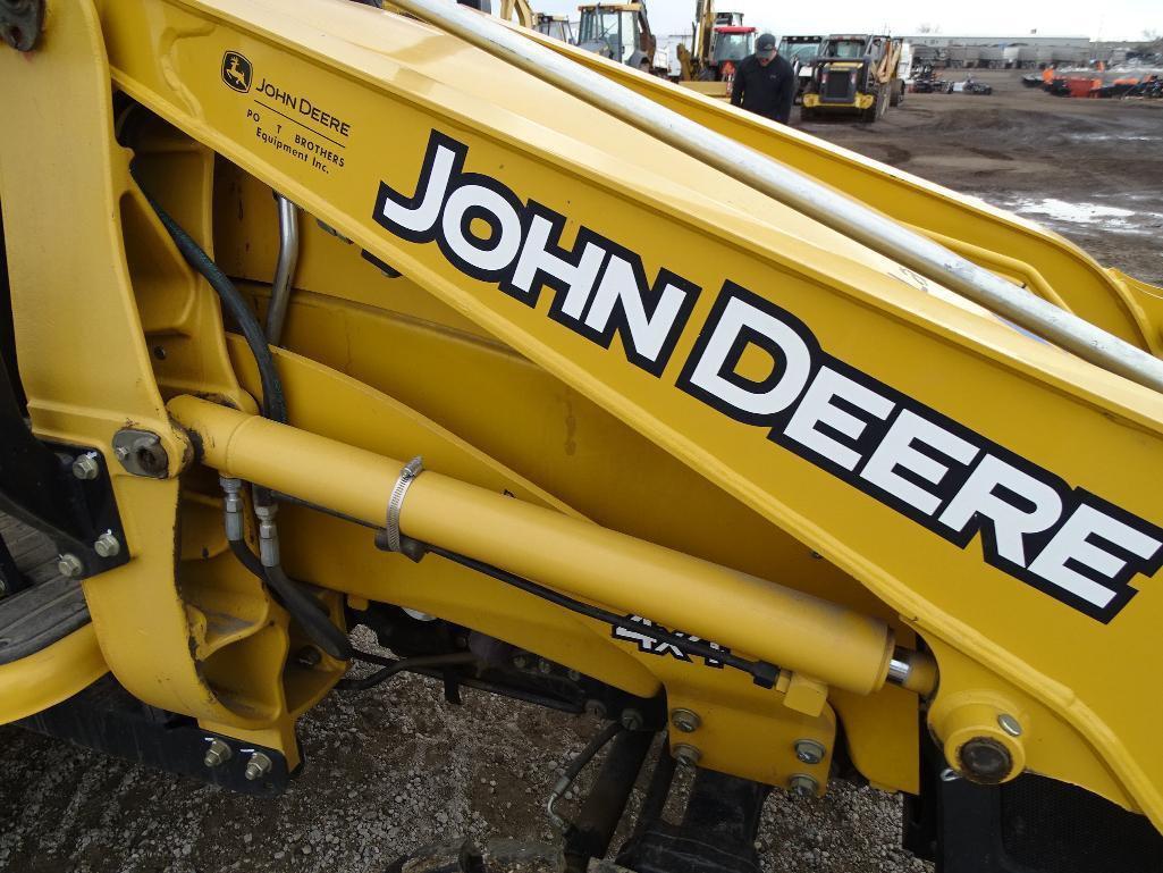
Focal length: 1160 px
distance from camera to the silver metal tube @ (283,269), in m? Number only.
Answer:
1.5
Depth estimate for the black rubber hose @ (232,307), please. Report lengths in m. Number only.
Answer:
1.4
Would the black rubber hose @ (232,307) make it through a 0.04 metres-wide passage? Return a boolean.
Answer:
true
